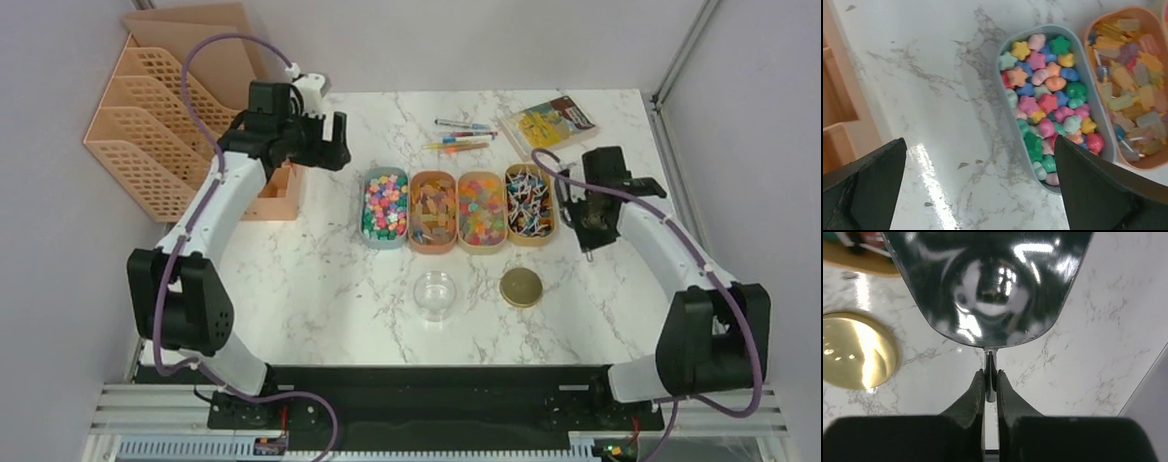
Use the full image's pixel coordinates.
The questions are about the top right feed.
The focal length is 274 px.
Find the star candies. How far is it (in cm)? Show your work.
Pixel: (1051, 102)
Endpoints: (1017, 119), (1086, 95)
Size in the image = √((1086 − 1017)² + (119 − 95)²) = 73 px
Actual size ≈ 8.9 cm
Distance = focal length × actual size ÷ size in the image = 274 × 8.9 ÷ 73 = 33.4 cm
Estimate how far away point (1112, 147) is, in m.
0.312
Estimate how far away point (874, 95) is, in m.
0.322
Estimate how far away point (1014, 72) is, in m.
0.309
